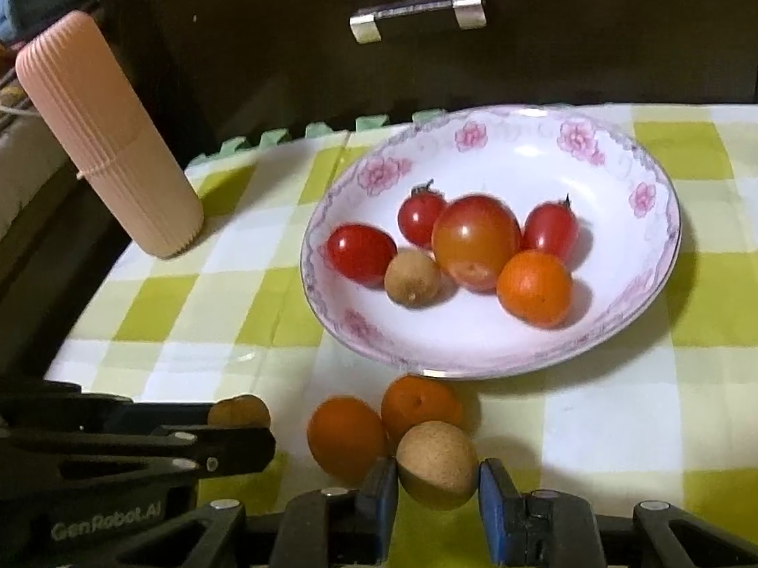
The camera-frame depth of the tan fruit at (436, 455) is 0.13 m.
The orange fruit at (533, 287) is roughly 0.03 m across.
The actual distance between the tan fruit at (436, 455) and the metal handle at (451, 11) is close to 0.27 m.
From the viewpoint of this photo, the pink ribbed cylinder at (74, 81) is 0.20 m away.
